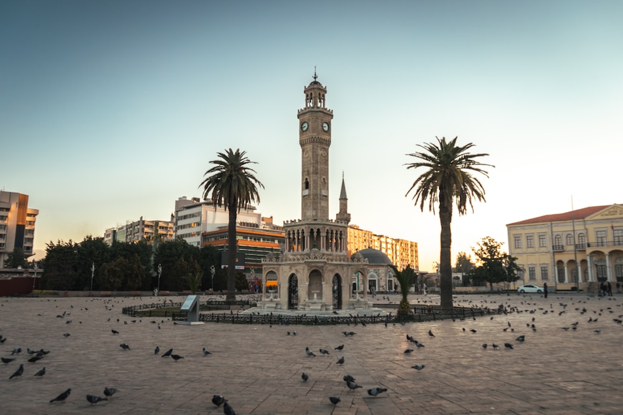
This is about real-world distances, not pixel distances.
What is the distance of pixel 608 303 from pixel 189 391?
45184 mm

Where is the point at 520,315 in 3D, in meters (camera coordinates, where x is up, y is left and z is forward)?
(-7.69, -14.83, 32.56)

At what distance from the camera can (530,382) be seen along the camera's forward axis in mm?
10867

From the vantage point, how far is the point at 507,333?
21812mm

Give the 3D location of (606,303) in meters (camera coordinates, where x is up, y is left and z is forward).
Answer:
(-8.91, -27.21, 42.34)

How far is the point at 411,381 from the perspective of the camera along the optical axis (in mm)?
11328

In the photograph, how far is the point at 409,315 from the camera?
1180 inches

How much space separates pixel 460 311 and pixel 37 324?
1095 inches

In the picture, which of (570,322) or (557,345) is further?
(570,322)

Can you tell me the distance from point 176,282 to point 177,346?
63.9 metres

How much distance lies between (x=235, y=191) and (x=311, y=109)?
408 inches

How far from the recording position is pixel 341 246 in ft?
131

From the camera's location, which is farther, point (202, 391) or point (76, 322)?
point (76, 322)

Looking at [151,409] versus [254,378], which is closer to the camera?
[151,409]

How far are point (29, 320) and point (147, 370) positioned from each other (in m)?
20.3

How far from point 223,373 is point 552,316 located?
26710mm

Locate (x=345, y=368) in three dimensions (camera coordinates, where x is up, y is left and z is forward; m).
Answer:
(-4.56, -0.96, 12.98)

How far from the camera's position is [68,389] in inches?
375

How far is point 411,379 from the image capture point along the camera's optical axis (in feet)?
37.9

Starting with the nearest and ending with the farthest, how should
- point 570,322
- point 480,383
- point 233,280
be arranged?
point 480,383 < point 570,322 < point 233,280

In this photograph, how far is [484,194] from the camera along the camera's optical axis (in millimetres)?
36438

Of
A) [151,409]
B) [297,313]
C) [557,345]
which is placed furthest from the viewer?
[297,313]

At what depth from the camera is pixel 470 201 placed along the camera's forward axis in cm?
3641
